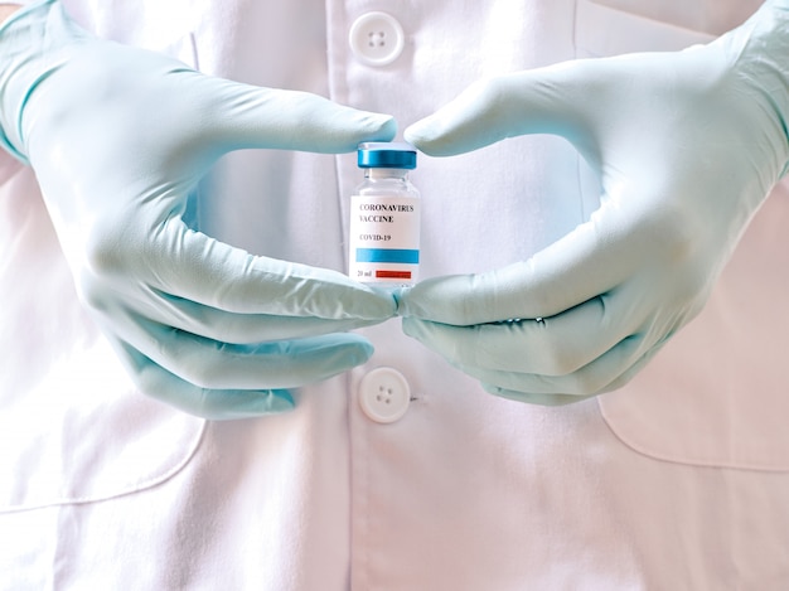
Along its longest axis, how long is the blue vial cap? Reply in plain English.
Along its longest axis, the blue vial cap measures 0.8 in.
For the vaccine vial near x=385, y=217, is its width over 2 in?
no
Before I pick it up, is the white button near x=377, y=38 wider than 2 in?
no
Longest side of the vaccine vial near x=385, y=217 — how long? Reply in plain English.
The actual length of the vaccine vial near x=385, y=217 is close to 1.9 in.
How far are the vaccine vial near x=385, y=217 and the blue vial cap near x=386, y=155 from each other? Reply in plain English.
Taking depth into account, the vaccine vial near x=385, y=217 and the blue vial cap near x=386, y=155 are 0.8 in apart.
